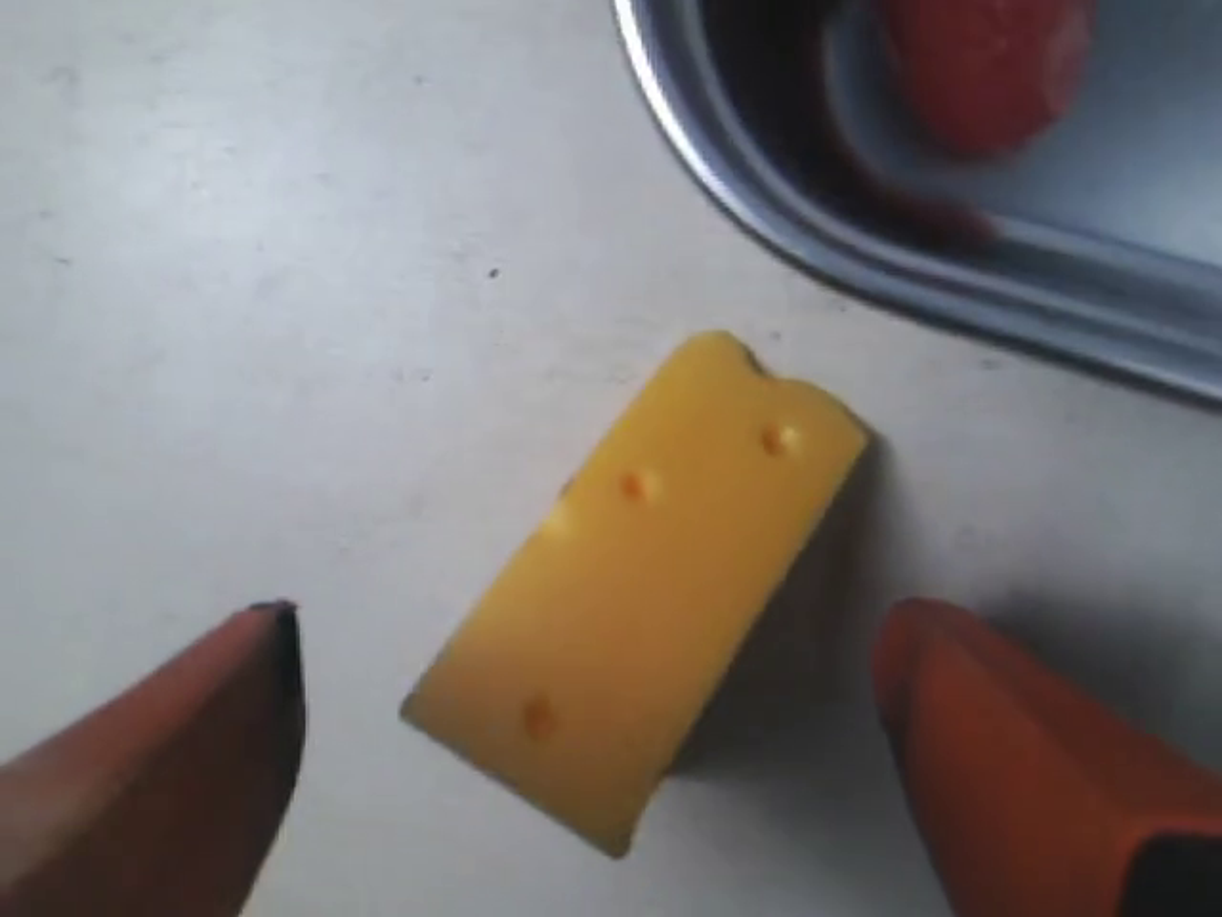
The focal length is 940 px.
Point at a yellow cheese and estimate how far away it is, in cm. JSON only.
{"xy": [575, 679], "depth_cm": 11.8}
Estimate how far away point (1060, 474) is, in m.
0.135
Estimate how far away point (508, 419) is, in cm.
15.8
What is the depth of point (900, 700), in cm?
11.9
